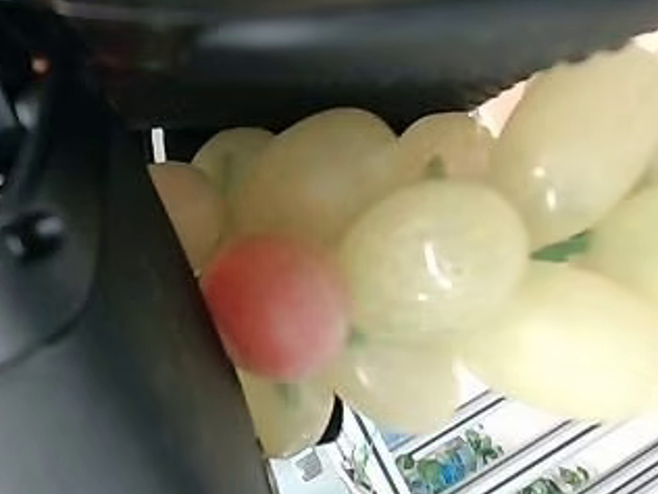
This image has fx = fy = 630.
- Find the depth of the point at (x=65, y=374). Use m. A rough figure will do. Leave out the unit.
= 0.06
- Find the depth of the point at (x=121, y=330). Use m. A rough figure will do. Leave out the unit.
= 0.06
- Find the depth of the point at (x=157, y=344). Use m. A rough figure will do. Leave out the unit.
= 0.06
